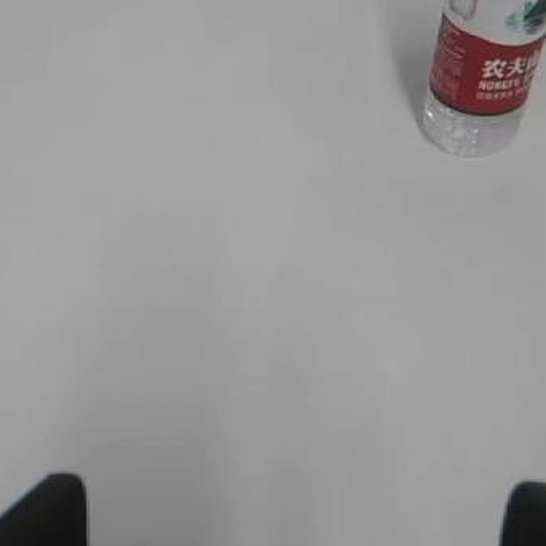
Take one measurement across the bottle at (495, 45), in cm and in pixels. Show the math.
Actual size ≈ 5.4 cm
Edges: (441, 29), (539, 59)
Apparent size = √((539 - 441)² + (59 - 29)²) = 102 px
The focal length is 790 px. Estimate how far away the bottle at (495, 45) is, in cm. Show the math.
Depth = focal length · actual size / apparent size = 790 · 5.4 / 102 = 41.8 cm
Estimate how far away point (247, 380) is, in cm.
38.5
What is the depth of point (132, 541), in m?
0.332
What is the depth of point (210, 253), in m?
0.439
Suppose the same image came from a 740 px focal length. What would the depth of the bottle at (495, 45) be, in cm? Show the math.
Depth = focal length · actual size / apparent size = 740 · 5.4 / 102 = 39.2 cm
